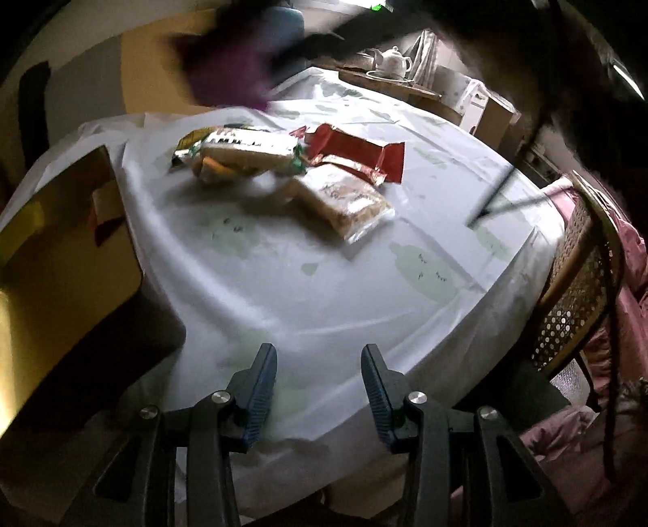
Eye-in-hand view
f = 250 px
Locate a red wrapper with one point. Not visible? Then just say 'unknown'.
(356, 157)
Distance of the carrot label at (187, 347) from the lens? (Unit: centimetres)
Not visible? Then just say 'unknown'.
unknown
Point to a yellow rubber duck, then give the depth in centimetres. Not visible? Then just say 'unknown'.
unknown
